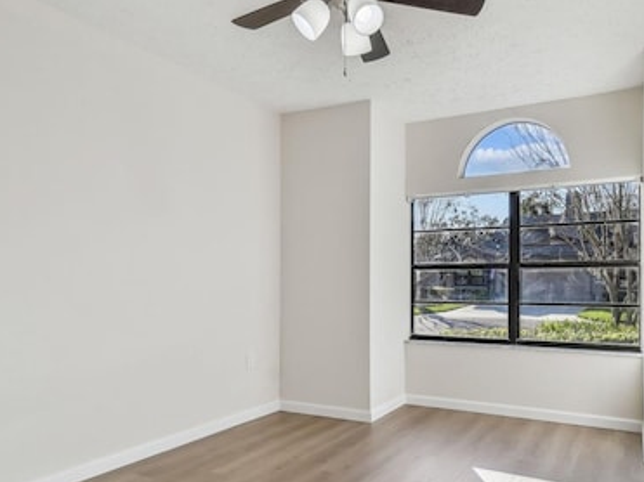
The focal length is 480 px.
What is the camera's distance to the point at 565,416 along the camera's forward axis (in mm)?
3550

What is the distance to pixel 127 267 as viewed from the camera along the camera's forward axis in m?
3.31

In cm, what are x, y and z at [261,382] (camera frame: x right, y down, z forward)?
(-50, 124, 421)

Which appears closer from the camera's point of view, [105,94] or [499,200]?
[105,94]

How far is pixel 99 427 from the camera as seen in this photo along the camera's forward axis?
10.1ft

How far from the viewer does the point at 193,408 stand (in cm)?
363

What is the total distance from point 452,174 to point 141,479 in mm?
3370

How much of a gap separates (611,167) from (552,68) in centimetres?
96

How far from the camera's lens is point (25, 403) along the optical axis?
2.77 metres

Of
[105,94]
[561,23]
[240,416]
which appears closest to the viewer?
[561,23]

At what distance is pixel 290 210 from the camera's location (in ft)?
14.8

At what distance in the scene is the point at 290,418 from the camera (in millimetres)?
4065

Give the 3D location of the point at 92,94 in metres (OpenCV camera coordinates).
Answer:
(-1.33, -0.86, 3.23)

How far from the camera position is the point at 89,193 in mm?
3155

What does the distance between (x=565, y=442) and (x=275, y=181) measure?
3230 millimetres

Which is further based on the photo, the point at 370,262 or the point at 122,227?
the point at 370,262

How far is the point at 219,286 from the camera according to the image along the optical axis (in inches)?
155

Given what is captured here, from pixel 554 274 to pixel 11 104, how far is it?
3838 mm

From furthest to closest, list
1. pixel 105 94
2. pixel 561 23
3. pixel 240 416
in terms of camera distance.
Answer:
pixel 240 416 > pixel 105 94 > pixel 561 23

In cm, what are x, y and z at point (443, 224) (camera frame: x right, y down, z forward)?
(119, -15, 455)

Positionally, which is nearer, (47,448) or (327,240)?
(47,448)

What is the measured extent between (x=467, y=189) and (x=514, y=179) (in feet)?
1.40

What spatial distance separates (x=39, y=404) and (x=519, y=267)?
3558mm
